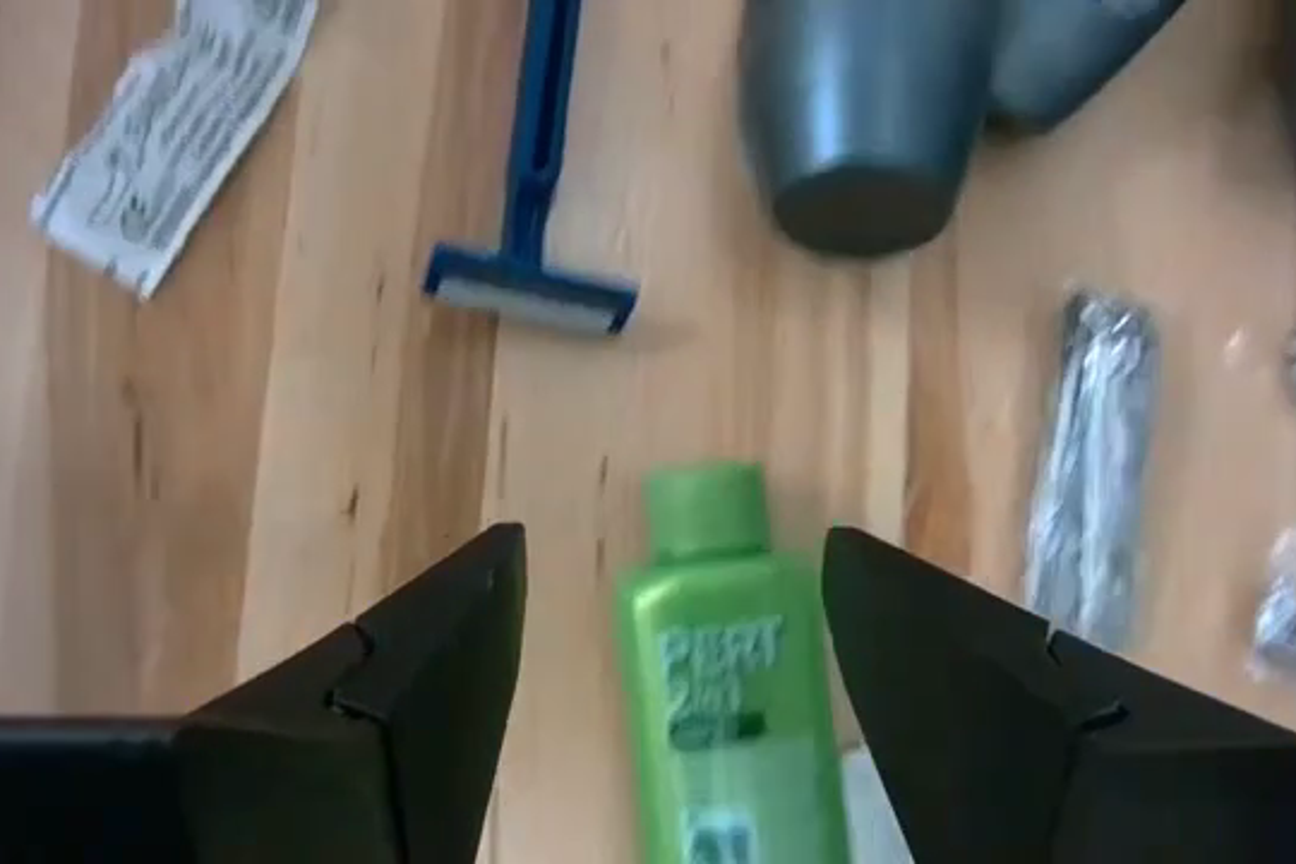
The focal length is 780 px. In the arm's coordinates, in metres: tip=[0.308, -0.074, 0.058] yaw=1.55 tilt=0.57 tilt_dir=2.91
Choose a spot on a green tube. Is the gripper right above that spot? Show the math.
Green tube: pixel (728, 661)
Going straight down, the gripper lands at: (649, 578)
Error right in the picture ~ 0.012 m
Error up in the picture ~ -0.014 m
Picture right, in the arm's axes = (cos(yaw), sin(yaw)) = (cos(1.55), sin(1.55)) = (0.021, 1.000)
Picture up, in the arm's axes = (-sin(yaw), cos(yaw)) = (-1.000, 0.021)
Move = error right * picture right + error up * picture up = 0.012 * (0.021, 1.000) + (-0.014) * (-1.000, 0.021) = (0.014, 0.012) m
Target = tip + move = (0.308, -0.074) + (0.014, 0.012) = (0.322, -0.062) m
Length of the move = sqrt(0.014**2 + 0.012**2) = 0.018 m
Lined up (within 0.02 m)? 0.018 < 0.02, so yes
